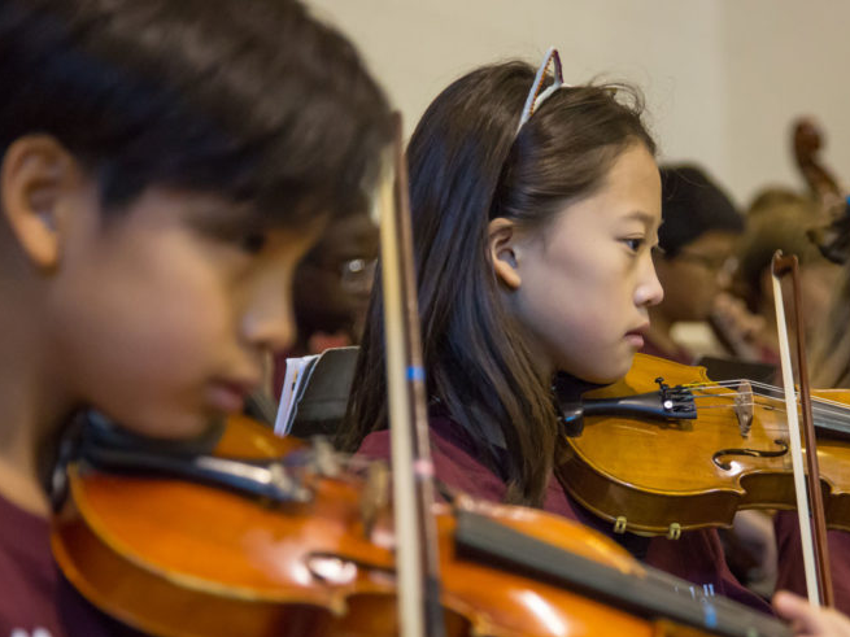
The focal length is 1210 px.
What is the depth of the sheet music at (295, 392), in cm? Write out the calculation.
Opposite edges: (309, 354), (276, 433)
Real size ≈ 8.9 cm
Apparent size = √((309 − 276)² + (433 − 354)²) = 86 px
Depth = focal length × real size / apparent size = 1210 × 8.9 / 86 = 125.2 cm
